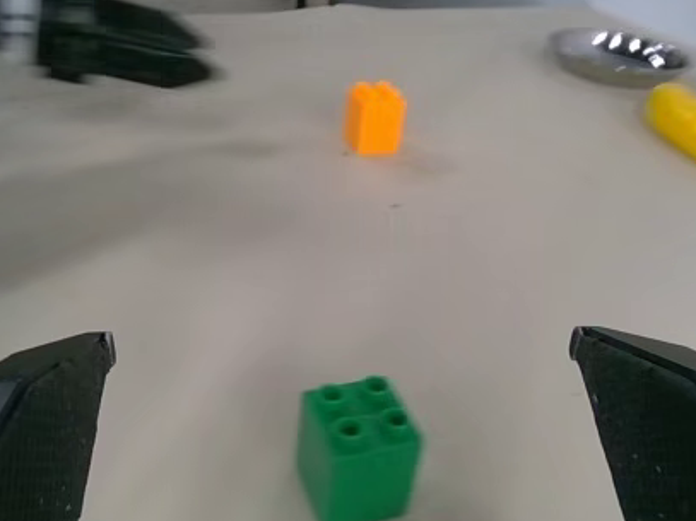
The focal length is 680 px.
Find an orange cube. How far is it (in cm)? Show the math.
Location: (377, 105)
Opposite edges: (370, 154), (379, 83)
Size in the image = √((379 - 370)² + (154 - 83)²) = 72 px
Physical size ≈ 4.9 cm
Depth = focal length × physical size / size in the image = 680 × 4.9 / 72 = 46.3 cm
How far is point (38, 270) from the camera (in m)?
0.338
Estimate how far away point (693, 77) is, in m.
0.717
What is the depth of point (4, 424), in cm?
6.8
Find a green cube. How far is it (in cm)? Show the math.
Location: (356, 429)
Opposite edges: (342, 385), (375, 519)
Size in the image = √((375 - 342)² + (519 - 385)²) = 138 px
Physical size ≈ 4.8 cm
Depth = focal length × physical size / size in the image = 680 × 4.8 / 138 = 23.7 cm
